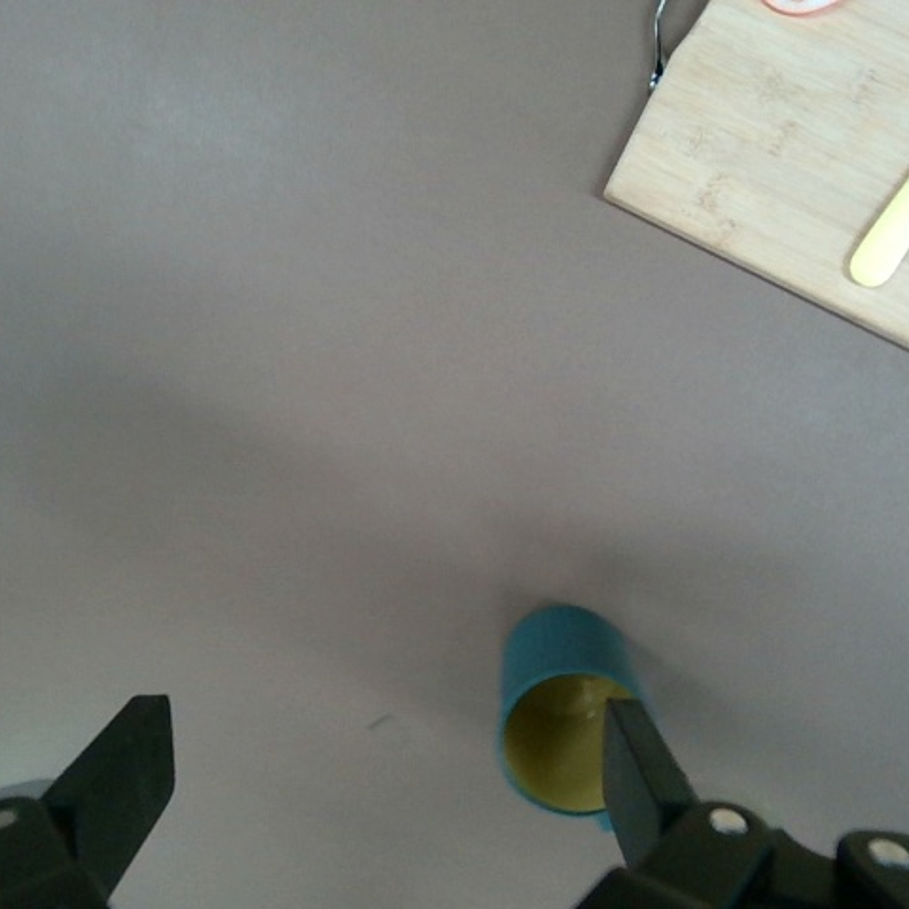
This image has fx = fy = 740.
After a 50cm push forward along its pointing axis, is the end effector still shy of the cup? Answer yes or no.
no
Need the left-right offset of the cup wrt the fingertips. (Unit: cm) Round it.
right 8cm
